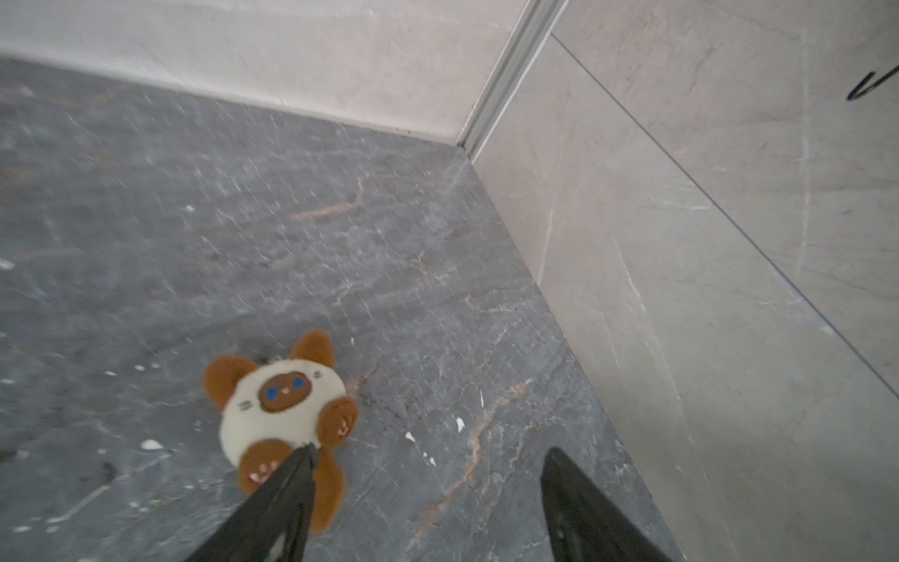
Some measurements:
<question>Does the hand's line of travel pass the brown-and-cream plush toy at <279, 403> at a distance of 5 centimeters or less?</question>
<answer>no</answer>
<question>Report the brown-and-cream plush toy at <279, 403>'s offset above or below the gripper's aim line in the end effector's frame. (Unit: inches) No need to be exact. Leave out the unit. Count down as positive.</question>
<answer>2</answer>
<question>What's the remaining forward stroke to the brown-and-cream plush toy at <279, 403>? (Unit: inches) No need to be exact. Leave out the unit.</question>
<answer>3</answer>
